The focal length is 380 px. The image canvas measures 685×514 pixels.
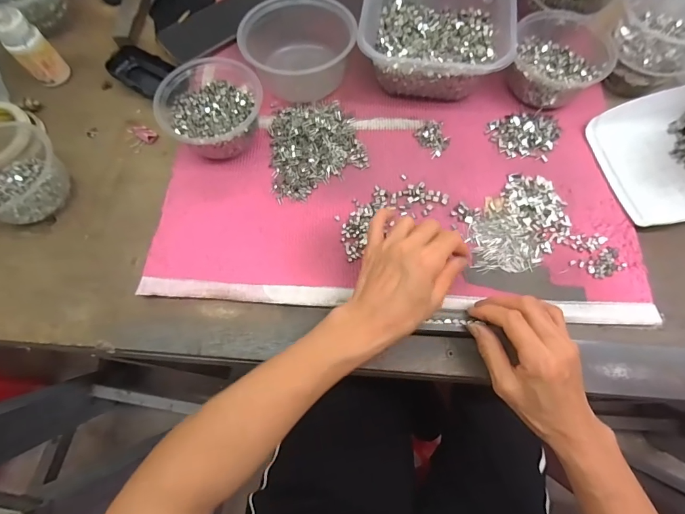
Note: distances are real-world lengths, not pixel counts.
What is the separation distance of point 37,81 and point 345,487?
0.67 meters

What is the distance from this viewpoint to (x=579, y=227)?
0.41 meters

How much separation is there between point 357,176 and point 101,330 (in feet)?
1.06

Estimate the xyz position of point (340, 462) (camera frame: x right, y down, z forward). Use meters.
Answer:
(-0.002, 0.278, 0.512)

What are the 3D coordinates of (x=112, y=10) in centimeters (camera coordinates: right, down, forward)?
(-34.0, -36.4, 55.9)

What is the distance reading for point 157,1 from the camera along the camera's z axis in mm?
548

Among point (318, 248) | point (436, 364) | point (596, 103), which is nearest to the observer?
point (436, 364)

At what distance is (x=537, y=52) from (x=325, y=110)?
27.1cm

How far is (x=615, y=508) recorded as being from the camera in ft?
0.96

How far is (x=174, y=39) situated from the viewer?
51.6 centimetres

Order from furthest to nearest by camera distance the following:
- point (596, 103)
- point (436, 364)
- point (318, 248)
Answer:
point (596, 103), point (318, 248), point (436, 364)

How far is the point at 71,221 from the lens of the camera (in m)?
0.44

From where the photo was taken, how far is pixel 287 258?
41.0 cm

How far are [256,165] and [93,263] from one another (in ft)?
0.70

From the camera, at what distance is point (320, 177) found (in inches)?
17.30

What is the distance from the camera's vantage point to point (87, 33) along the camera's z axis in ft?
1.78

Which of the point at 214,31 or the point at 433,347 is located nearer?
the point at 433,347

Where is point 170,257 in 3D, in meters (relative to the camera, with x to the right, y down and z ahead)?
(-0.185, 0.000, 0.407)

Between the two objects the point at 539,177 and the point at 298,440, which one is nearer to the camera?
the point at 539,177

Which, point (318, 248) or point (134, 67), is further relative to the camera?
point (134, 67)

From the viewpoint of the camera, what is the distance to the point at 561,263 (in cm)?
39.6

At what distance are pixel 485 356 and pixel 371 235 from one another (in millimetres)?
150

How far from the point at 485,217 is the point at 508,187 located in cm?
4.9
